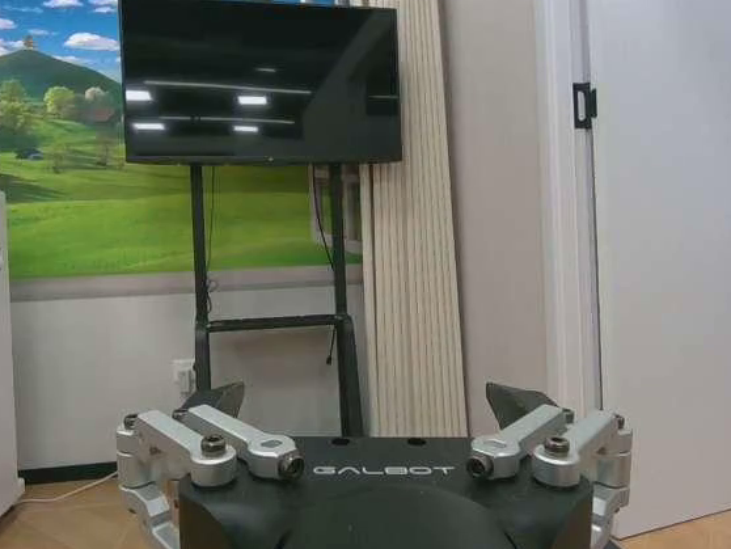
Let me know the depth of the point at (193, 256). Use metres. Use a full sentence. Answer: The camera depth at the point at (193, 256) is 1.86m.
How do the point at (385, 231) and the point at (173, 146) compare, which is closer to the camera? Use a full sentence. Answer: Between the point at (385, 231) and the point at (173, 146), the lens is nearest to the point at (173, 146).
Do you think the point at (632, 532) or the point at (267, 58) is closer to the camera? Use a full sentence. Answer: Depth-wise, of the point at (632, 532) and the point at (267, 58), the nearer is the point at (632, 532).
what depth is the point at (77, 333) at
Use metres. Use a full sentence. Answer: The image puts the point at (77, 333) at a depth of 1.92m.
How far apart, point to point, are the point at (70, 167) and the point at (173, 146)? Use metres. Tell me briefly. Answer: Straight-line distance, the point at (70, 167) to the point at (173, 146): 0.50m.
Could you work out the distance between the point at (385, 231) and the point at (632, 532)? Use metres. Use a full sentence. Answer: From the point at (385, 231) to the point at (632, 532) it is 1.24m.
